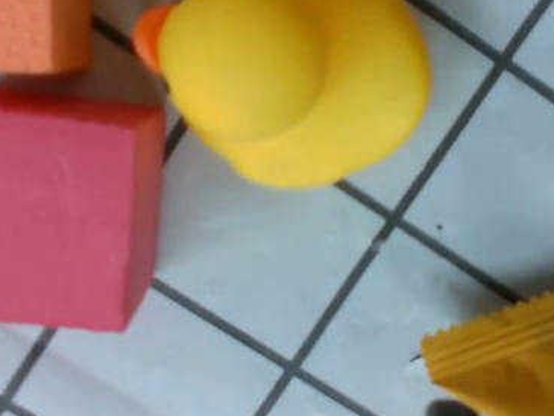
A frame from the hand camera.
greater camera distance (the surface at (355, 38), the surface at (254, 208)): the surface at (254, 208)
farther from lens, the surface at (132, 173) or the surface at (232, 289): the surface at (232, 289)
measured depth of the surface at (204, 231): 8.0 in
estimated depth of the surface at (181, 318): 8.1 in
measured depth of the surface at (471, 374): 7.3 in
